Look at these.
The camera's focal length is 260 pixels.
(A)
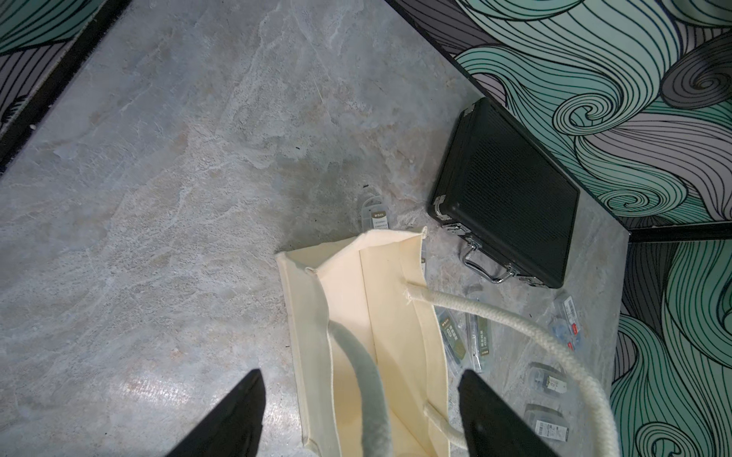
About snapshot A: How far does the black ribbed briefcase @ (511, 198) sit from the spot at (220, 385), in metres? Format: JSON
{"estimate_m": 0.504}

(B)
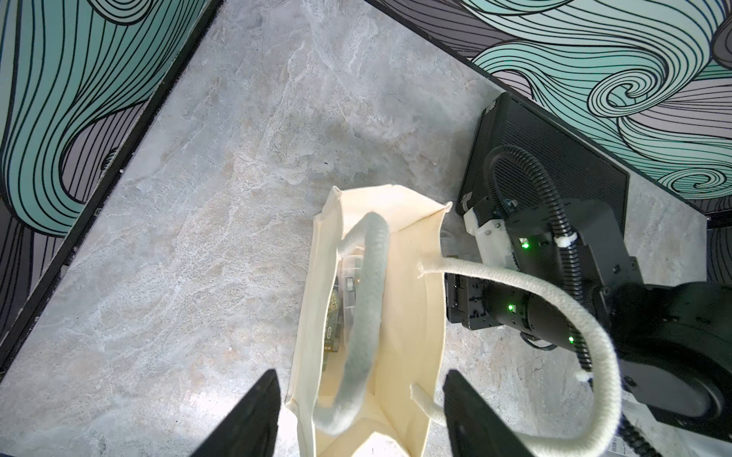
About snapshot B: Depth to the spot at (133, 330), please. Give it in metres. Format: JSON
{"estimate_m": 0.303}

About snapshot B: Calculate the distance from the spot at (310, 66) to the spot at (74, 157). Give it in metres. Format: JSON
{"estimate_m": 0.334}

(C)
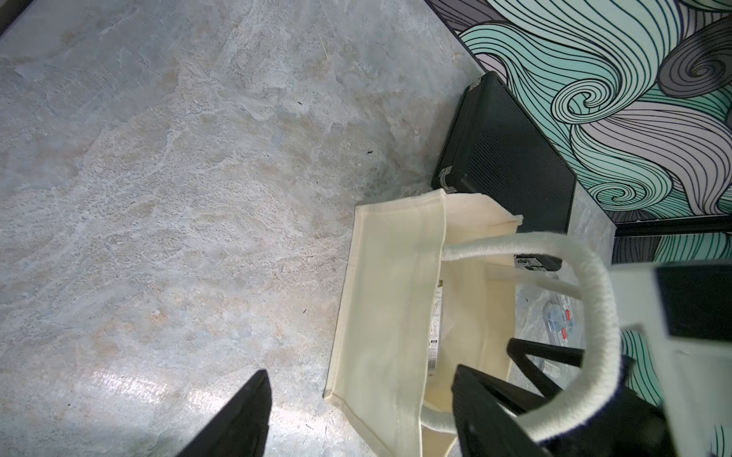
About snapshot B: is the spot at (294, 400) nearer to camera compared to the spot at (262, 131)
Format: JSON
{"estimate": true}

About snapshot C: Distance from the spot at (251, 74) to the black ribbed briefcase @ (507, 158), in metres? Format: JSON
{"estimate_m": 0.404}

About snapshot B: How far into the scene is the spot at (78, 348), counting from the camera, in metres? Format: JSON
{"estimate_m": 0.287}

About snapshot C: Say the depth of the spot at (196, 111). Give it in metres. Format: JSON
{"estimate_m": 0.280}

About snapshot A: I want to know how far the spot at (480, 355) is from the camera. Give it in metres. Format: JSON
{"estimate_m": 0.462}

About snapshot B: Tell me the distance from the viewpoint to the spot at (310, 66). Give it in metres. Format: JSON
{"estimate_m": 0.420}

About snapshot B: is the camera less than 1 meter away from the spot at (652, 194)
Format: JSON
{"estimate": true}

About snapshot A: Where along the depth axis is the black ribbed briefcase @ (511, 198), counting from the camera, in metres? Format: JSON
{"estimate_m": 0.446}

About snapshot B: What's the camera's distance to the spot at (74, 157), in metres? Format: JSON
{"estimate_m": 0.314}

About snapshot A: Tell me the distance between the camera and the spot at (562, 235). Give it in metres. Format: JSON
{"estimate_m": 0.498}

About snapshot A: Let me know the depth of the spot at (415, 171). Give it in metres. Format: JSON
{"estimate_m": 0.441}

